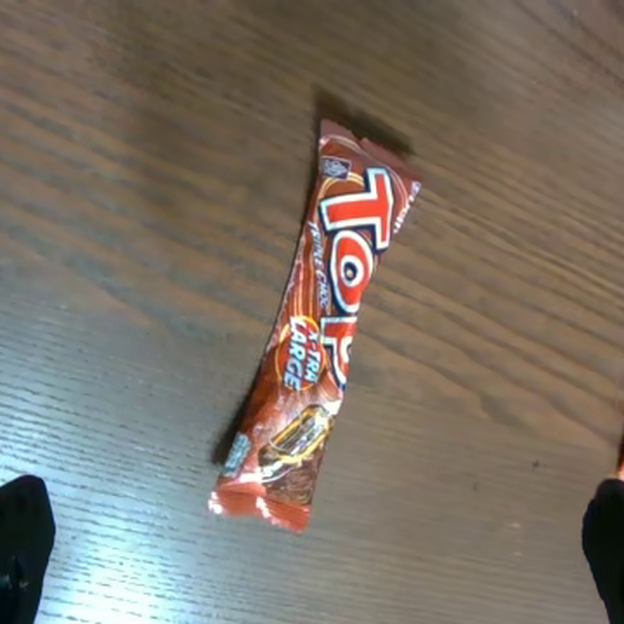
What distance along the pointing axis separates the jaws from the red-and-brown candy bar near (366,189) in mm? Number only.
152
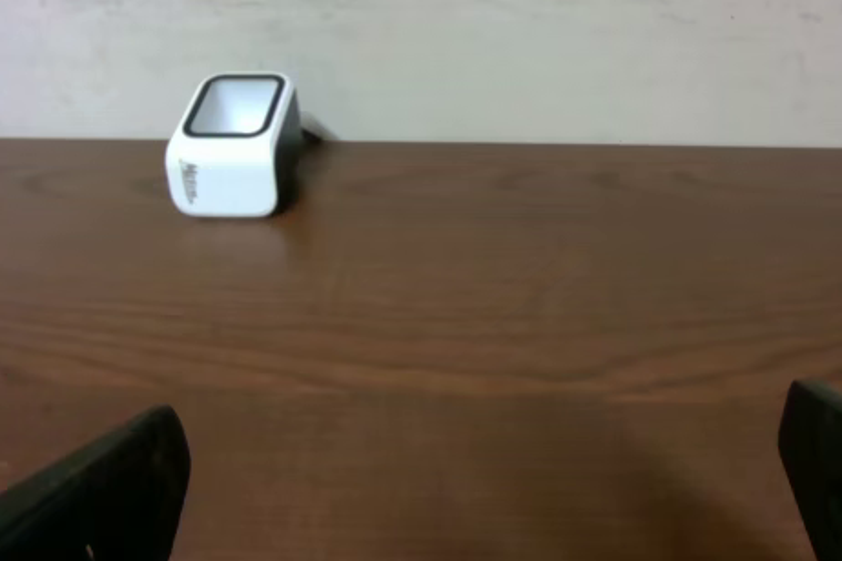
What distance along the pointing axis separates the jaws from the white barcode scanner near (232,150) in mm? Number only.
368
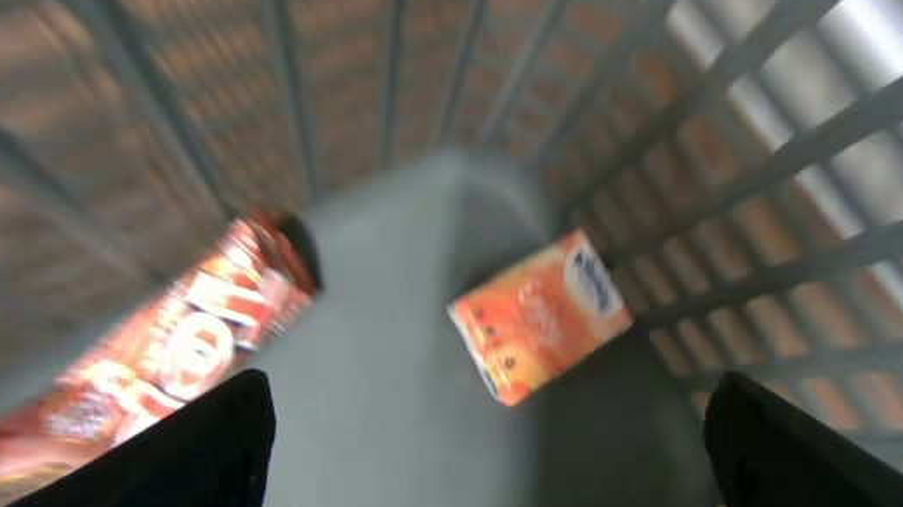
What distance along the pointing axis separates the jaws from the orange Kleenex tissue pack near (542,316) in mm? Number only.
134
